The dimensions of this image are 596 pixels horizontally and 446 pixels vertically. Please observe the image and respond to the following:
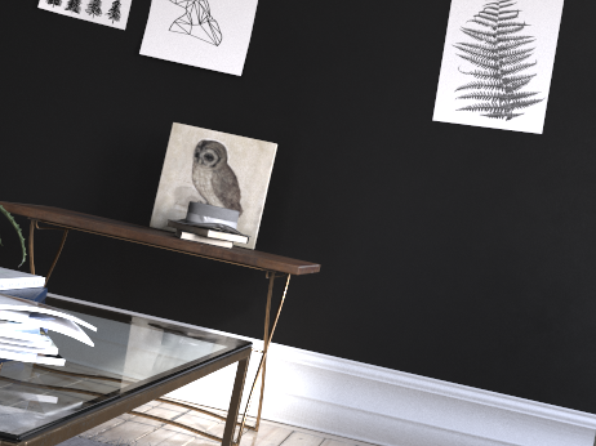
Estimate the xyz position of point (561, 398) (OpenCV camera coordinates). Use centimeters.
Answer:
(112, 75, 475)

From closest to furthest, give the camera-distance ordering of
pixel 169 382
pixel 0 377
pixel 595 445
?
pixel 0 377, pixel 169 382, pixel 595 445

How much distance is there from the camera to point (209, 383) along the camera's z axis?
16.3 feet

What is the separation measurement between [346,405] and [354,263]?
0.61 m

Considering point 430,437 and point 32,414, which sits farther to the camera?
point 430,437

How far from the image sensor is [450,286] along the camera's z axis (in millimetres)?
4836

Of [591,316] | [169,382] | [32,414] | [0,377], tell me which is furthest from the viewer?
[591,316]

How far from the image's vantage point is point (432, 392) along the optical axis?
4818 millimetres

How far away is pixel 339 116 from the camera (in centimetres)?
493

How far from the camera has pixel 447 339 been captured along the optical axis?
4.83m

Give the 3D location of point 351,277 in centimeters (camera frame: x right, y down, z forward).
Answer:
(23, 24, 490)

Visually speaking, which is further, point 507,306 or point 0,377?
point 507,306

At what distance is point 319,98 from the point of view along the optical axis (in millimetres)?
4944

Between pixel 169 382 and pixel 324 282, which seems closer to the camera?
pixel 169 382

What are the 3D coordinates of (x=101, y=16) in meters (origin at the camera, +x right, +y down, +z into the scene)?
(-0.85, -0.89, 5.10)

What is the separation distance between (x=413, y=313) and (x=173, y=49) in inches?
60.5

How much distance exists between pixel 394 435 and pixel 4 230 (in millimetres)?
1935

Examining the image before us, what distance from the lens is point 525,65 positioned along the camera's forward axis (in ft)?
15.8

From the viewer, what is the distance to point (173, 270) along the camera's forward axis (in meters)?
5.03

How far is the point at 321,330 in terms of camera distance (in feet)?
16.1

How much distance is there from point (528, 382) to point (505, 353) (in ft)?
0.51

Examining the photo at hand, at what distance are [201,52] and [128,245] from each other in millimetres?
896

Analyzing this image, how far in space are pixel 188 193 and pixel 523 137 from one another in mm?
1415
